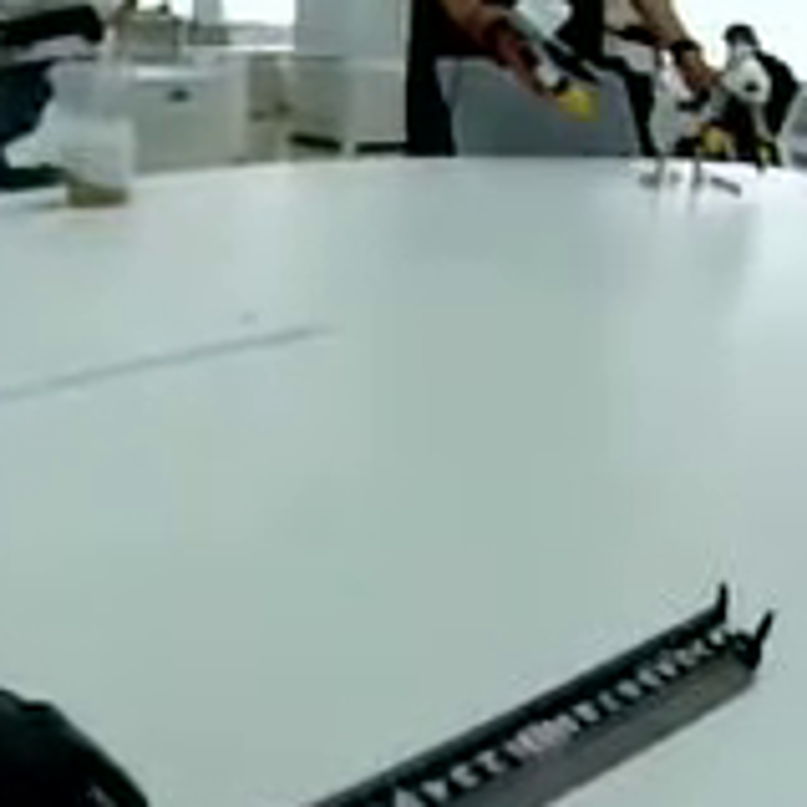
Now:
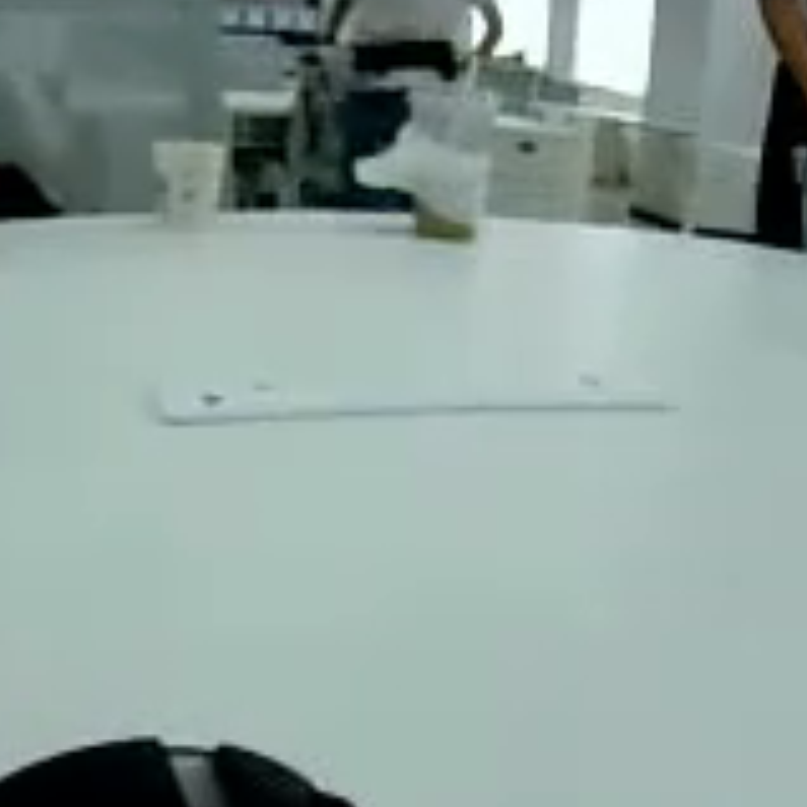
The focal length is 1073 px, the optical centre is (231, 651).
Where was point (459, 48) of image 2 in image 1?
[101, 10]
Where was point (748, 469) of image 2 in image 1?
[403, 373]
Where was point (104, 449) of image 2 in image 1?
out of view
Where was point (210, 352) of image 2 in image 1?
out of view
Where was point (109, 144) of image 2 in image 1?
out of view
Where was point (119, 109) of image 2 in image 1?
out of view
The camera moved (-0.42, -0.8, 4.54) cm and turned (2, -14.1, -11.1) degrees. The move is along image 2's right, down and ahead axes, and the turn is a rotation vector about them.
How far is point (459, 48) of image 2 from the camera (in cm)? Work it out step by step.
Same point in image 1: (101, 10)
Lens distortion: too large to triangulate
Depth ≈ 262.5 cm
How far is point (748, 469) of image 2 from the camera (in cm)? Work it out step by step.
Same point in image 1: (403, 373)
Lens distortion: too large to triangulate
Depth ≈ 51.5 cm
